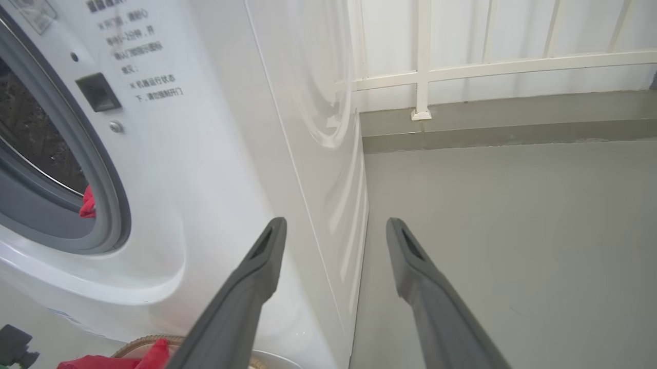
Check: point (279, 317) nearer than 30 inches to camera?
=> yes
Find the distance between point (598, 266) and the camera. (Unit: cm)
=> Roughly 49.8 centimeters.
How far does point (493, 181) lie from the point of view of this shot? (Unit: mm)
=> About 781 millimeters.
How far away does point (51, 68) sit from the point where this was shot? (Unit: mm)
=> Its depth is about 153 millimeters.
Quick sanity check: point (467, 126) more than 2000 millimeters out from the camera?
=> no
